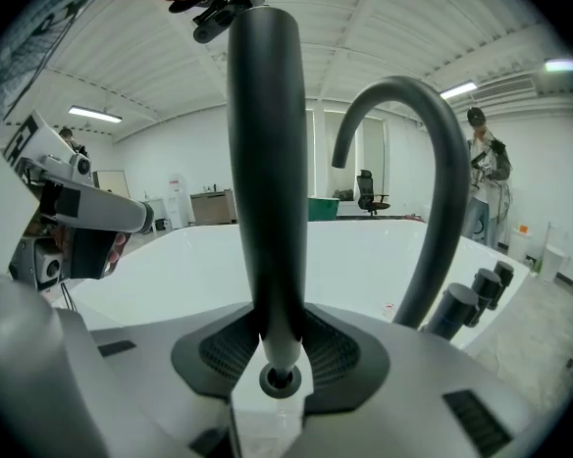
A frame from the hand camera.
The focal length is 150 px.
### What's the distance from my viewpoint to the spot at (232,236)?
0.756 meters from the camera.

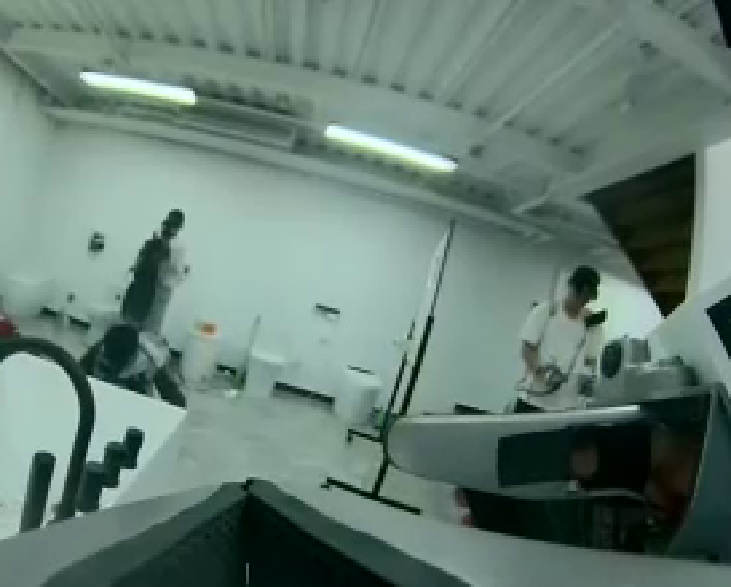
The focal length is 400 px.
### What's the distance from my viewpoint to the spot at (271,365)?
4.026 meters from the camera.

